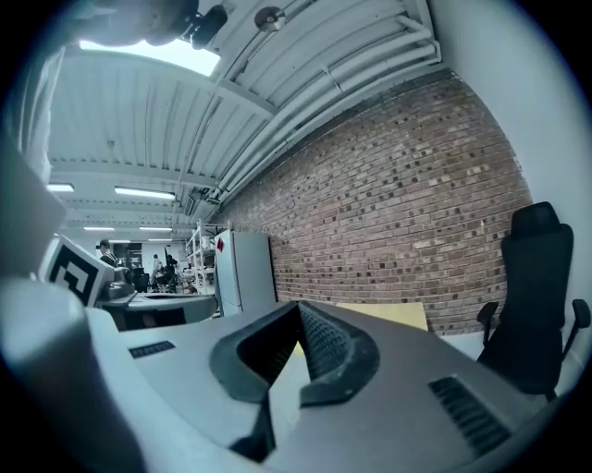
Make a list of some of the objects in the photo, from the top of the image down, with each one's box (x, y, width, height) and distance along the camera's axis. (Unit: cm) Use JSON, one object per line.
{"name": "white shelving rack", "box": [186, 219, 35, 76], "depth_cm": 222.2}
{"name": "white refrigerator", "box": [215, 230, 62, 87], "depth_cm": 151.5}
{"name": "yellow board", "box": [337, 302, 90, 29], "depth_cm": 55.5}

